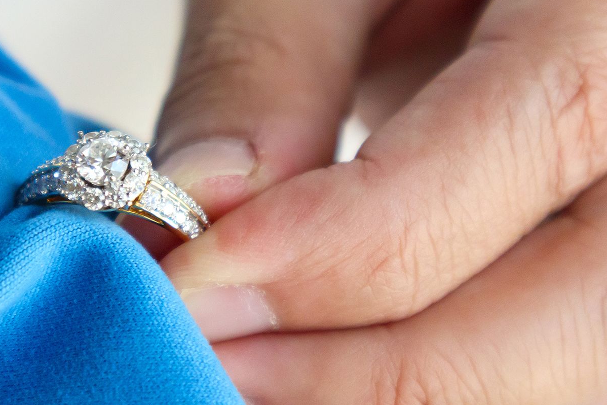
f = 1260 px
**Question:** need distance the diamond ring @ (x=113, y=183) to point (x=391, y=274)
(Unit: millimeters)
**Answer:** 41 mm

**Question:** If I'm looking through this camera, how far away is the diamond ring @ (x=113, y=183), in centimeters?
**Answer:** I'd say 14.7 cm.

